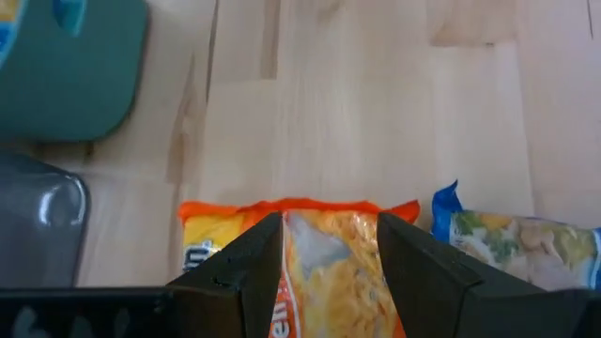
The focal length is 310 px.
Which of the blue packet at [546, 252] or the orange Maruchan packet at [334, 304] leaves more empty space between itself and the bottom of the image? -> the blue packet
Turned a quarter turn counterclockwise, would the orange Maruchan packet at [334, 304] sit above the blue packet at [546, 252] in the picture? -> no
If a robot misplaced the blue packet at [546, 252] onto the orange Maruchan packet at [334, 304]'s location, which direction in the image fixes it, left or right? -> right
